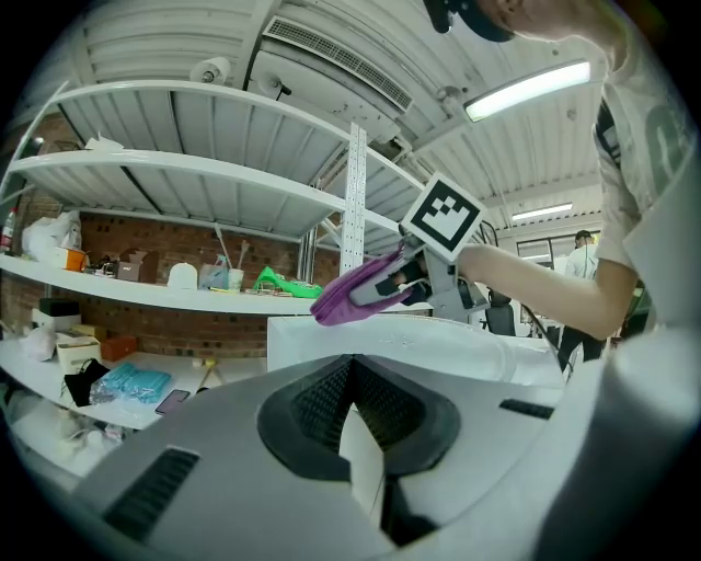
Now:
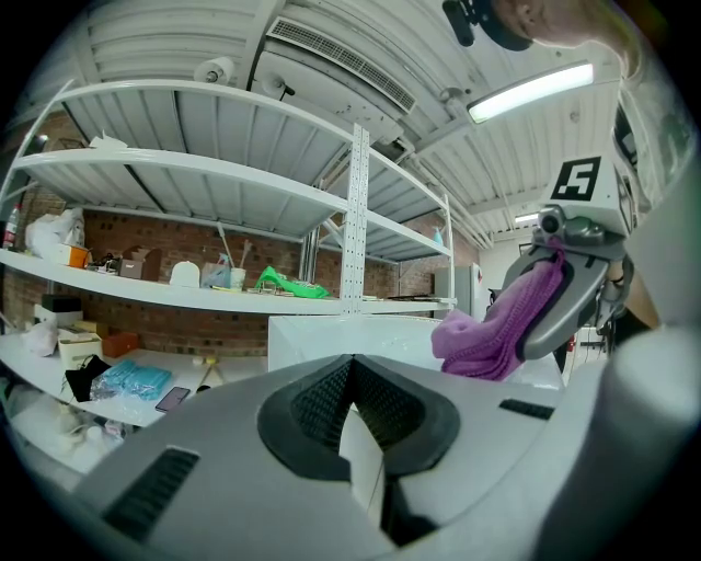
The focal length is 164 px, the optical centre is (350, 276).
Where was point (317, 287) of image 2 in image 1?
[315, 287]
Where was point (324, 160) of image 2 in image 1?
[321, 159]
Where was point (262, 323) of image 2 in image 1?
[261, 324]
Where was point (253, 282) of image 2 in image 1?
[251, 282]
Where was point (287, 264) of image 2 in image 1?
[285, 264]
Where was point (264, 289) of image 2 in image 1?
[262, 290]
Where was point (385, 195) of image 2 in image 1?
[382, 194]
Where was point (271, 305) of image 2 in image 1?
[269, 305]
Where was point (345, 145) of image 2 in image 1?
[342, 144]
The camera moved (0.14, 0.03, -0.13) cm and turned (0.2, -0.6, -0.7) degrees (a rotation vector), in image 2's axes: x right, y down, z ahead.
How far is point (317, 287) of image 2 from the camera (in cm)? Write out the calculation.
Same point in image 1: (315, 287)
Lens distortion: small
With the camera's turn undone = (315, 287) rotated by (-0.2, 0.6, 0.7) degrees = (317, 287)
Disparity in x = 317 - 317 = 0 px, too small to triangulate
Estimated depth ≈ 66.2 cm
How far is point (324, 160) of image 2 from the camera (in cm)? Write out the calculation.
Same point in image 1: (321, 159)
Lens distortion: too large to triangulate
Estimated depth ≈ 90.0 cm
